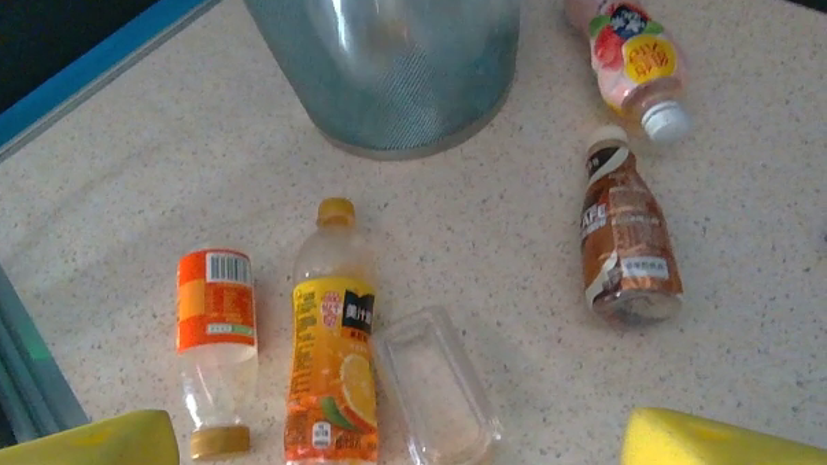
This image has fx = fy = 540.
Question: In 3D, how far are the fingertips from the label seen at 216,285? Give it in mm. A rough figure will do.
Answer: 331

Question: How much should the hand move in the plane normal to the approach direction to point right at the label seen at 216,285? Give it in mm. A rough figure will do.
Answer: left by 132 / down by 136

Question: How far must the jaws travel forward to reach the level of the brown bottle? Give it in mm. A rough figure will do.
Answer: 229

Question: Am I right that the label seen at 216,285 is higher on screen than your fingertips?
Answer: yes

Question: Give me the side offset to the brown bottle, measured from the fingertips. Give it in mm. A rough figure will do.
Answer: right by 150

